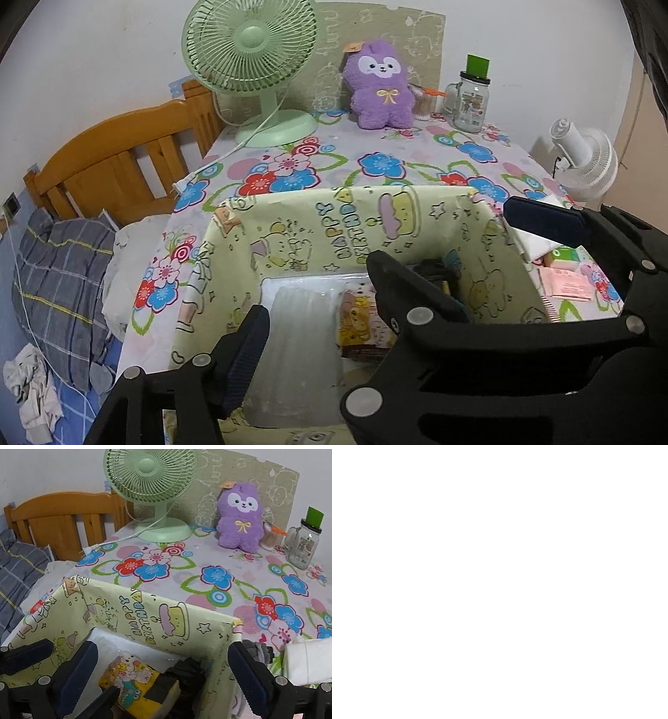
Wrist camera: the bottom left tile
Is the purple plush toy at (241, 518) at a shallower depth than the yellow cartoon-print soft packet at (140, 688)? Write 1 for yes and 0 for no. 0
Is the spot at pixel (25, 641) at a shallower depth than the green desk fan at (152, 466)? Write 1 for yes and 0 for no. 1
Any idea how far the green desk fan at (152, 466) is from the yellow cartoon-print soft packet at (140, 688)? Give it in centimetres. Estimated: 39.1 cm.
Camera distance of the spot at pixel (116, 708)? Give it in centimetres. That's 14.6 cm.
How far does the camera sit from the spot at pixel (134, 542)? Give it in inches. It's 19.1 in away.
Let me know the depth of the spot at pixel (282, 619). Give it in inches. It's about 11.0 in away.
